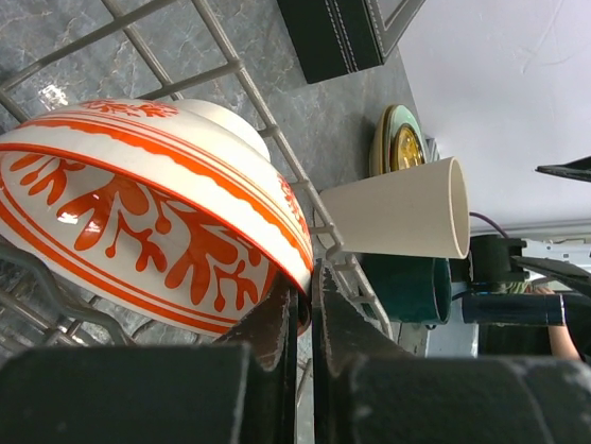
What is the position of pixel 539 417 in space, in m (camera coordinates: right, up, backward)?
(0.018, -0.015, -0.030)

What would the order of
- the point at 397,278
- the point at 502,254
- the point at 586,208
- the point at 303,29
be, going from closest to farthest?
the point at 303,29, the point at 397,278, the point at 502,254, the point at 586,208

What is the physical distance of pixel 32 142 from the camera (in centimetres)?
9.6

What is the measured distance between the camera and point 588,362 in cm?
128.8

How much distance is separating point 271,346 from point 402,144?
0.50 metres

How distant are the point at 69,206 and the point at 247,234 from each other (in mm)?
90

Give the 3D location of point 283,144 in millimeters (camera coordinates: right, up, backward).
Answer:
(-5, 31, -168)

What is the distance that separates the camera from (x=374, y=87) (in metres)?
0.57

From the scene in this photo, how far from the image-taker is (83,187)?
0.16 m

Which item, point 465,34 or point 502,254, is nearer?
point 502,254

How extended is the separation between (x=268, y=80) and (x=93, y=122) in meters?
0.26

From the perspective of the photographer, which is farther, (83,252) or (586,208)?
(586,208)

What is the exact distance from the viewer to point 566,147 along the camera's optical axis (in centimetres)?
78.1

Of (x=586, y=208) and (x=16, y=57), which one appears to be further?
(x=586, y=208)

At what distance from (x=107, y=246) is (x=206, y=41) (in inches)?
6.98

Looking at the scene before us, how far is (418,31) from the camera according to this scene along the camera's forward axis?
0.72 m

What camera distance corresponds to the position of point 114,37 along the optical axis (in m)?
0.22

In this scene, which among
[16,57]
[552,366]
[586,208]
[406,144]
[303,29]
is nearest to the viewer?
[552,366]

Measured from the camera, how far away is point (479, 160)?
0.87m

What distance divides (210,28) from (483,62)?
28.23 inches

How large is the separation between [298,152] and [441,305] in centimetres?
25.7

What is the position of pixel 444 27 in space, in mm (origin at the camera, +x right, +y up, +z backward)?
(256, 336, -699)

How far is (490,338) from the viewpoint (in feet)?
5.05
